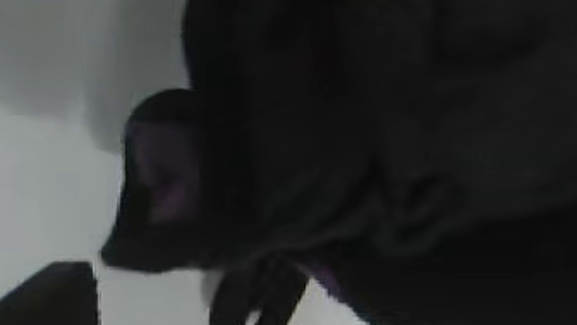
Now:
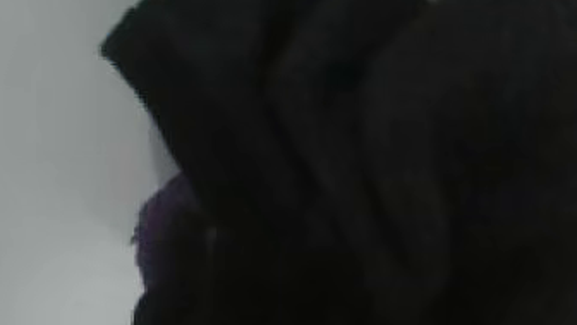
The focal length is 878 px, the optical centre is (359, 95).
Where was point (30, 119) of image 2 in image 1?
out of view
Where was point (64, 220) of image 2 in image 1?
out of view
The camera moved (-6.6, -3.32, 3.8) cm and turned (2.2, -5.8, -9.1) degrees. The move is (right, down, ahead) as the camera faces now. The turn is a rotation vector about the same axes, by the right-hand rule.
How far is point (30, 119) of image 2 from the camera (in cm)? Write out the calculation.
Match in image 1: out of view, so can't triangulate
Estimated depth ~ 16.4 cm
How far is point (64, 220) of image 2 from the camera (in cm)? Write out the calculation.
Match in image 1: out of view, so can't triangulate
Estimated depth ~ 16.8 cm
